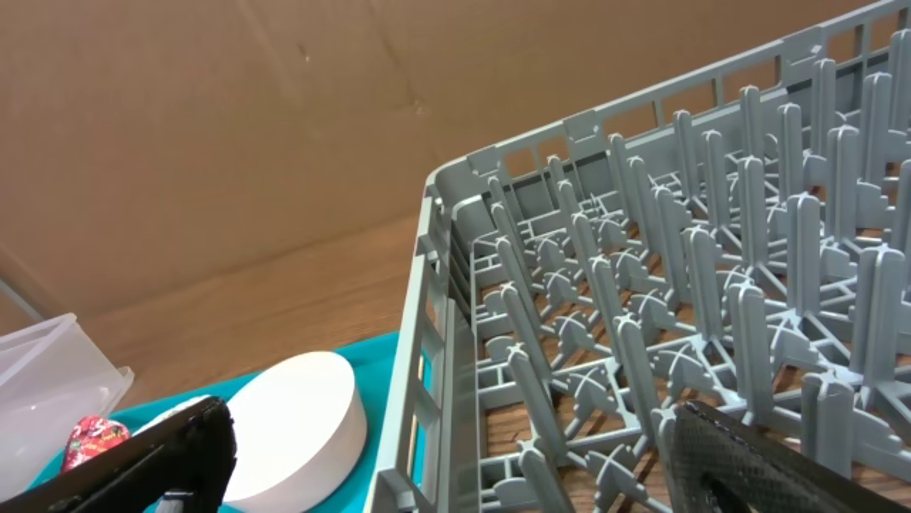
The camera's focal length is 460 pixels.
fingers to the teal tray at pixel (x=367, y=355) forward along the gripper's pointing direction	26 centimeters
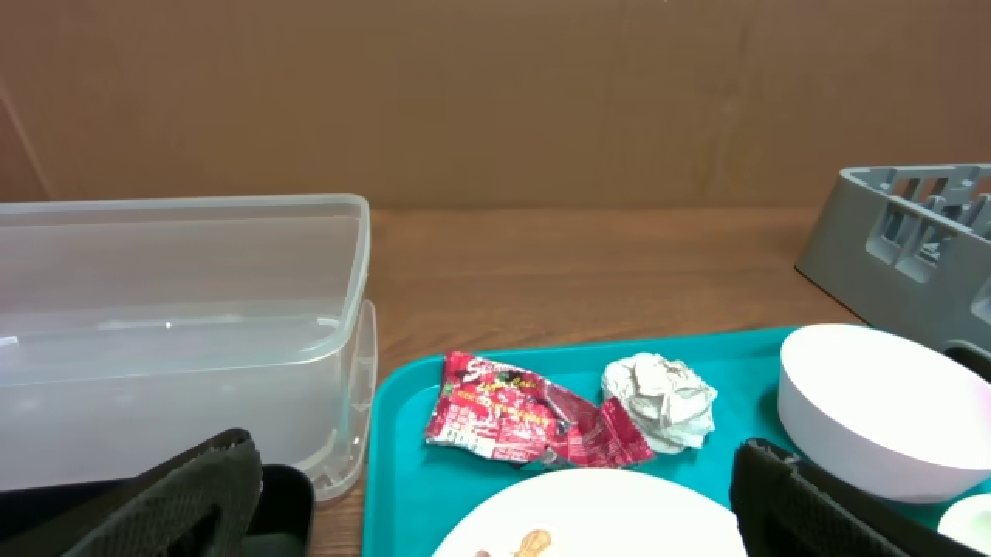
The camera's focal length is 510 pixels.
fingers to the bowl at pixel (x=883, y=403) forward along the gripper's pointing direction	15 centimeters
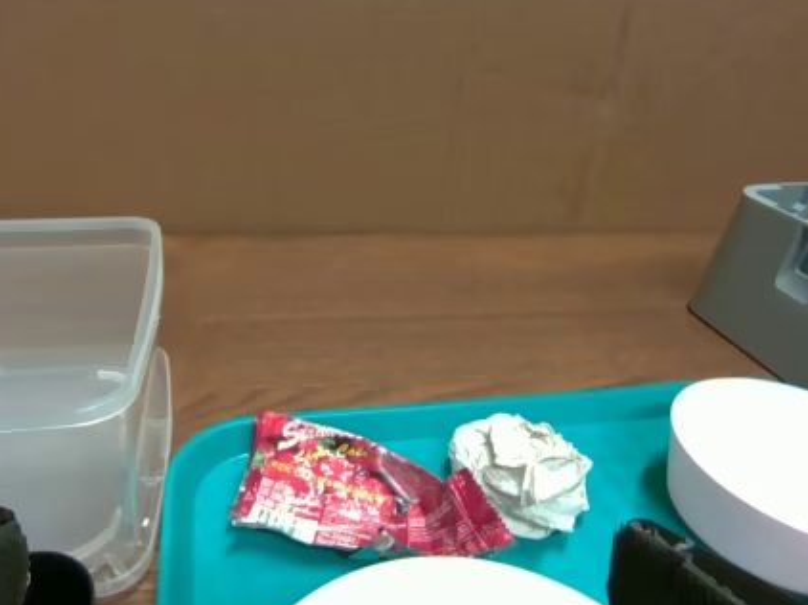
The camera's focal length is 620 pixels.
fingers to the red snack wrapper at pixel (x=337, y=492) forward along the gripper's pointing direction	17 centimeters
